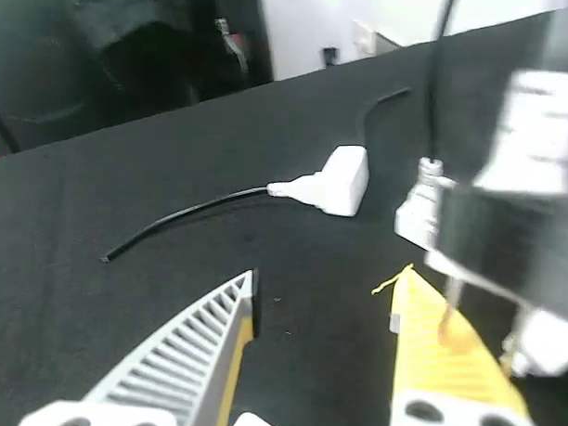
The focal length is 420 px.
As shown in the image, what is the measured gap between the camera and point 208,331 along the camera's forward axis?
0.322ft

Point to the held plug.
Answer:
(420, 213)

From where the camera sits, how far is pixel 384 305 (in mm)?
239

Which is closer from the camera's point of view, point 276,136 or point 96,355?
point 96,355

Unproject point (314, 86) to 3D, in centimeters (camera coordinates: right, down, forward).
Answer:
(3.1, -13.0, 43.3)

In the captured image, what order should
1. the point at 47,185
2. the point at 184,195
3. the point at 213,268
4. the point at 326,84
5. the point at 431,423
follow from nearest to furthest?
the point at 431,423
the point at 213,268
the point at 184,195
the point at 47,185
the point at 326,84

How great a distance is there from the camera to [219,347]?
3.71 inches

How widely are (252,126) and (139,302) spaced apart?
7.75 inches

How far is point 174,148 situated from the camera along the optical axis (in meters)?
0.379

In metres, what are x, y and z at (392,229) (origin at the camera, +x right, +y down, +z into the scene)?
(0.071, 0.011, 0.279)

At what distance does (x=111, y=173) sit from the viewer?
0.362 m

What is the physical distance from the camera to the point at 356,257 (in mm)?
266

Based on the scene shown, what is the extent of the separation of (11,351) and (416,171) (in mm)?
291

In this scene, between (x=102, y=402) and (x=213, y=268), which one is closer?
(x=102, y=402)

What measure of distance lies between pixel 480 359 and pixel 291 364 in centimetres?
14.5

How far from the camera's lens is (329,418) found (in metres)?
0.199

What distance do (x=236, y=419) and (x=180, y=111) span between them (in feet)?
1.028

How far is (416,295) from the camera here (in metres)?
0.110
